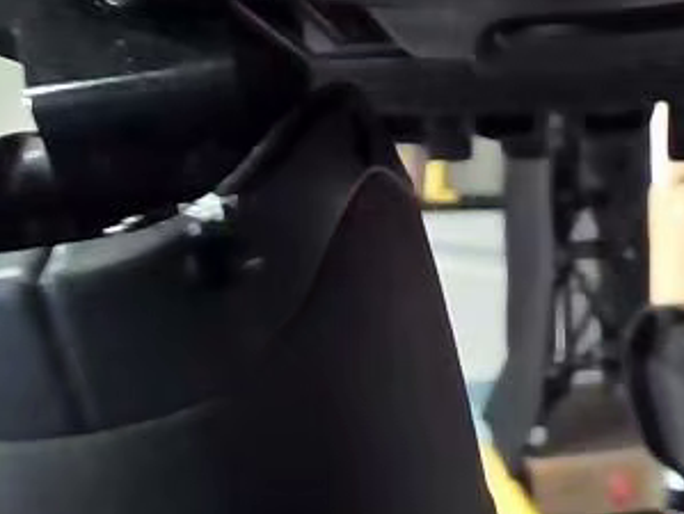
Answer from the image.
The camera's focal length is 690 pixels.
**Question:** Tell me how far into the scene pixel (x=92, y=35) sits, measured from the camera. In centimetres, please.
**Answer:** Around 6.7 centimetres

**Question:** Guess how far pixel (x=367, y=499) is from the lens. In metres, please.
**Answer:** Around 0.070 metres

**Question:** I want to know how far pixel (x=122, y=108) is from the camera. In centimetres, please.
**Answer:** Around 6.5 centimetres

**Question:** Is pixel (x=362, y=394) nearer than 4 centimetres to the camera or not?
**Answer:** No

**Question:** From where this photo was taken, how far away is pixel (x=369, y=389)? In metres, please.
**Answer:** Around 0.070 metres

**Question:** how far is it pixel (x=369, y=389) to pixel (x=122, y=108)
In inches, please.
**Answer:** Around 1.3 inches

